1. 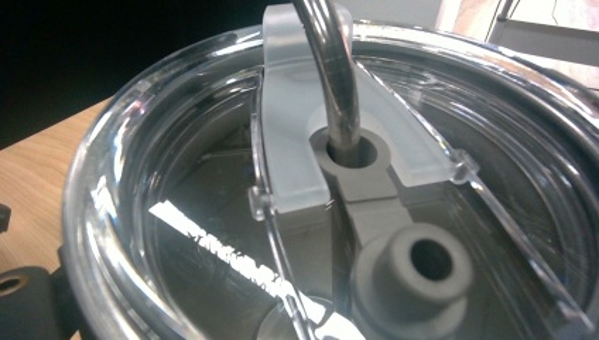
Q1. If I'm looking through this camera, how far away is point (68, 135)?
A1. Approximately 1.4 ft.

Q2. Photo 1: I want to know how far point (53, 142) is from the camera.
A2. Looks like 1.4 ft.

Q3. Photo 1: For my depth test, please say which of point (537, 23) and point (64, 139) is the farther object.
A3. Point (537, 23), I'd say.

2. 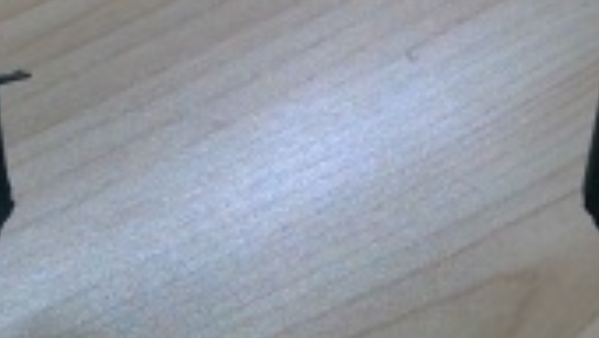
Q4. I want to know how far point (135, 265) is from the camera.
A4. 0.5 ft, roughly.

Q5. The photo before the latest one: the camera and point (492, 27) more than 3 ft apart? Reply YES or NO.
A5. YES

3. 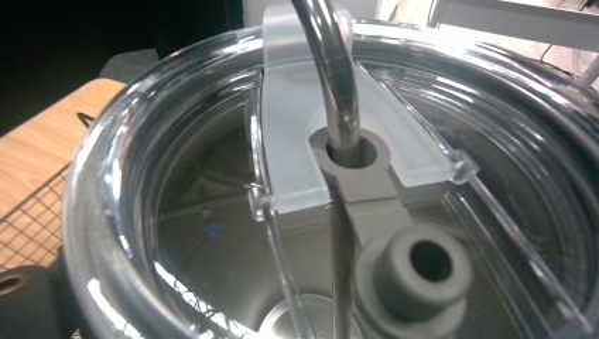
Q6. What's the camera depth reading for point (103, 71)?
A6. Somewhere near 4.4 ft.

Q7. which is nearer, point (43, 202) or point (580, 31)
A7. That's point (43, 202).

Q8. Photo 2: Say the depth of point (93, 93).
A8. Maybe 0.5 ft.

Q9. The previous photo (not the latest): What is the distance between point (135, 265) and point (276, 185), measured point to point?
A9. The distance is about 0.1 ft.

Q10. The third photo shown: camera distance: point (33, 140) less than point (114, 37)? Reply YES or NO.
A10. YES

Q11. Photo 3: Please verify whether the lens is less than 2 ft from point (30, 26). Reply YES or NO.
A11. NO

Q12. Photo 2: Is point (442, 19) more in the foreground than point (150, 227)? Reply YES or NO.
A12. NO

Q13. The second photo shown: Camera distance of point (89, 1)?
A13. Somewhere near 0.5 ft.

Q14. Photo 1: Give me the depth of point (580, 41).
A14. Approximately 4.5 ft.

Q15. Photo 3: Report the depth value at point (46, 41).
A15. 3.5 ft, roughly.

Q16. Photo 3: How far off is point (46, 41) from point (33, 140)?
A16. My estimate is 3.1 ft.

